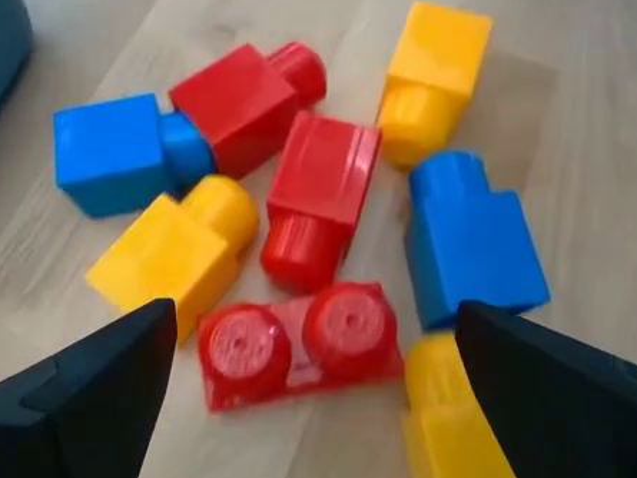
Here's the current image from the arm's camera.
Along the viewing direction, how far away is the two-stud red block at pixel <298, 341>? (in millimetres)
141
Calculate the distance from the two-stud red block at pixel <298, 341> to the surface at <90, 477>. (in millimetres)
81
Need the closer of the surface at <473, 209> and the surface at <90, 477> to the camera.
surface at <90, 477>
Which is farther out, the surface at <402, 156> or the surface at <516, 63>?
surface at <516, 63>
